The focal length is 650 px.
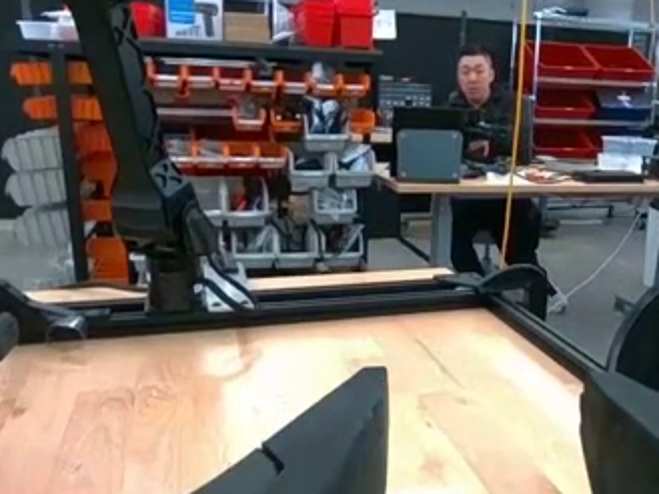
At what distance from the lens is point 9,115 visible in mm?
3793

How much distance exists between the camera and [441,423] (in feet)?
1.658

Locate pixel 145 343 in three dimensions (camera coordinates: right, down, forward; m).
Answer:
(-0.185, 0.099, 0.689)

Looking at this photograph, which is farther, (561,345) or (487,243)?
(487,243)

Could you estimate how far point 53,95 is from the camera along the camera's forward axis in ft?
8.242

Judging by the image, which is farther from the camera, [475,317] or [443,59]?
[443,59]

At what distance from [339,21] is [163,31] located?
61.9cm

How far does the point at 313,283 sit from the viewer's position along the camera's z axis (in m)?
0.836

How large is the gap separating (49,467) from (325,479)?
0.466 m

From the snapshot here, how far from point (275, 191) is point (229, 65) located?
456 mm

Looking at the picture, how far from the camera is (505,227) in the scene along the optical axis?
2417mm

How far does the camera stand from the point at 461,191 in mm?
2210

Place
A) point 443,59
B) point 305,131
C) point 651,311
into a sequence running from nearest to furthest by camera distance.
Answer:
point 651,311 < point 305,131 < point 443,59

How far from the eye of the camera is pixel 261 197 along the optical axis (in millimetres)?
2399

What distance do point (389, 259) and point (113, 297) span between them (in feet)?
8.759

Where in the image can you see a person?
(473,83)

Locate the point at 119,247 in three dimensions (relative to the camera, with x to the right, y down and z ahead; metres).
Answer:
(-0.797, 0.005, 2.634)

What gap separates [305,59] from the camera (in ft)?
7.283
